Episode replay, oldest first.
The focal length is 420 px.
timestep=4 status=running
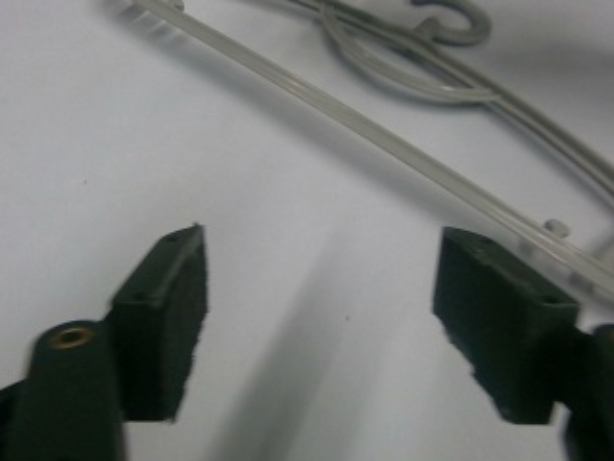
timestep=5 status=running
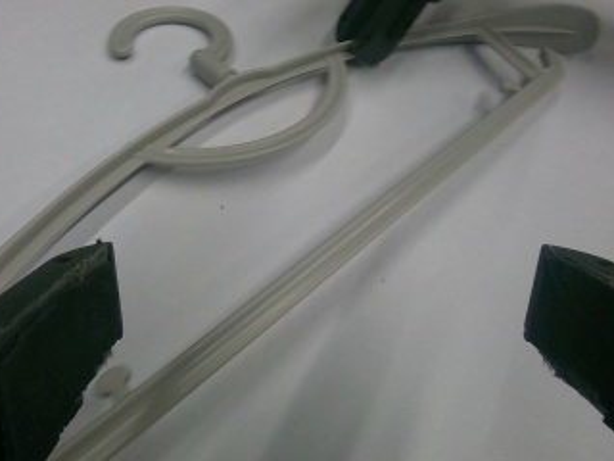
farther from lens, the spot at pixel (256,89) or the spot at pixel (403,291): the spot at pixel (256,89)
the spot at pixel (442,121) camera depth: 0.226 metres
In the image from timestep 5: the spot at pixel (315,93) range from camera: 0.225 metres
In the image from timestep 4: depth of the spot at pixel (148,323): 0.067 metres
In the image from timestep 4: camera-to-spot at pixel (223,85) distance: 0.228 metres
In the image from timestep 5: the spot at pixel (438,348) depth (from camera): 0.155 metres
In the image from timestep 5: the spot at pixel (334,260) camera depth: 0.169 metres
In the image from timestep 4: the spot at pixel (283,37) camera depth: 0.260 metres
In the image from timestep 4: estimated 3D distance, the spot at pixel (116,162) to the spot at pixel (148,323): 0.144 metres
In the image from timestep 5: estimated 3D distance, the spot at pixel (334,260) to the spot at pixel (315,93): 0.103 metres
